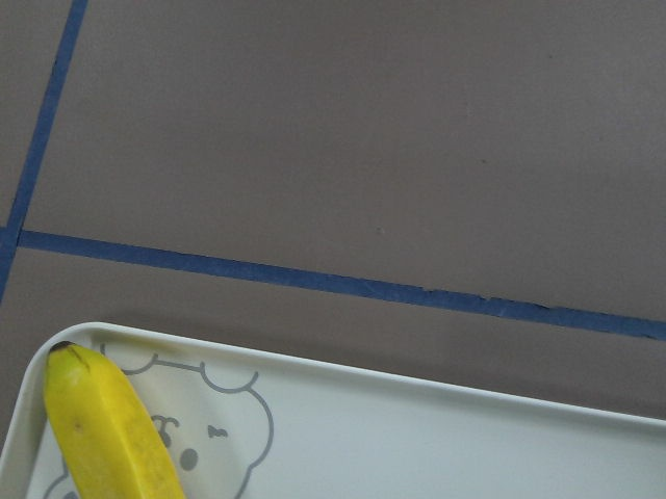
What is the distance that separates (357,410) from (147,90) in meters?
0.221

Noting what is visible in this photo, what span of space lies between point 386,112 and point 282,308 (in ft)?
0.420

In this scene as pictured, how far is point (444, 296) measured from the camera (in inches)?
10.29

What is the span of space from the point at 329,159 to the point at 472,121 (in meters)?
0.086

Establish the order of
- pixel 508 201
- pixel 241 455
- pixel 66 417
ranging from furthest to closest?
1. pixel 508 201
2. pixel 241 455
3. pixel 66 417

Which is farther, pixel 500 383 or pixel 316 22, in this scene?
pixel 316 22

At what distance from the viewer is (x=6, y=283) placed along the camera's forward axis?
27.0 centimetres

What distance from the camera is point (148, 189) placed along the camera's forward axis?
27.8 centimetres

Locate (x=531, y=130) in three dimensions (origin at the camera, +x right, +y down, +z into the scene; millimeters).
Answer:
(114, -70, 278)

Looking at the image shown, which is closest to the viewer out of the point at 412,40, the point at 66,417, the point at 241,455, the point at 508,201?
the point at 66,417

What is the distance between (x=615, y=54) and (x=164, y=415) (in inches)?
12.90

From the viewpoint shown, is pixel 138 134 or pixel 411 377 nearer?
pixel 411 377

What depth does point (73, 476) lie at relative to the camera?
8.71 inches

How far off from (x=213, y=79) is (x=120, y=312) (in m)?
0.146

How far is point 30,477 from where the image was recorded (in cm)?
24.9

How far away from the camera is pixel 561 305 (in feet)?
0.849

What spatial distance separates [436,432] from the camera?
24.6cm

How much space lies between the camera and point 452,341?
0.256 meters

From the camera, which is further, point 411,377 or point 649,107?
point 649,107

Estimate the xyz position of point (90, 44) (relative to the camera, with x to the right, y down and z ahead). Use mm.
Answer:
(-151, -129, 298)

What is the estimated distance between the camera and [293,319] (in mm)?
261

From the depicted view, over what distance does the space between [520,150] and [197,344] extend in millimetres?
209

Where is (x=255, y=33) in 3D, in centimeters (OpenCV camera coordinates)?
(-4.8, -13.4, 29.6)
